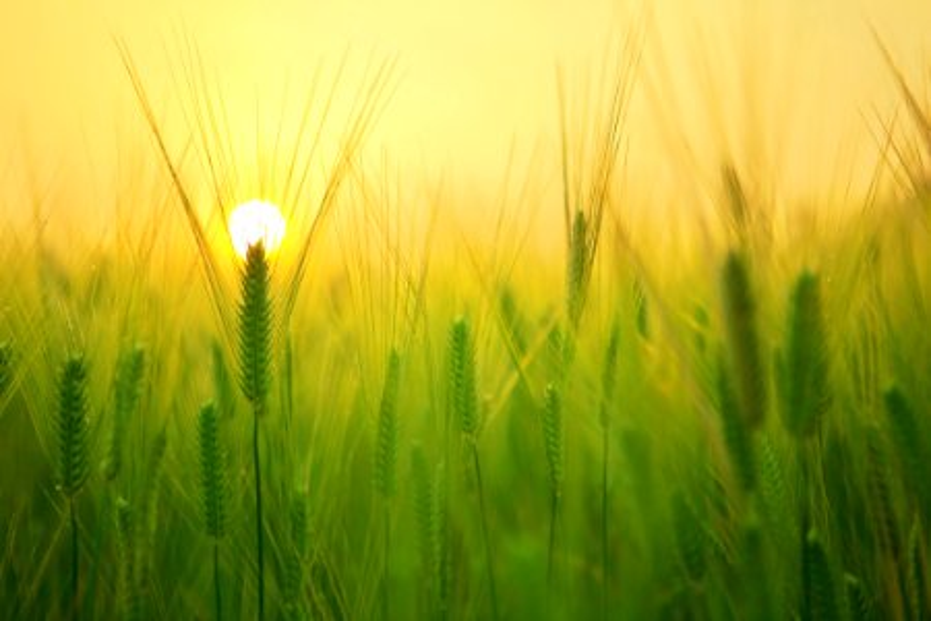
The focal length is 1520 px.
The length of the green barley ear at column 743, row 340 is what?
8 cm
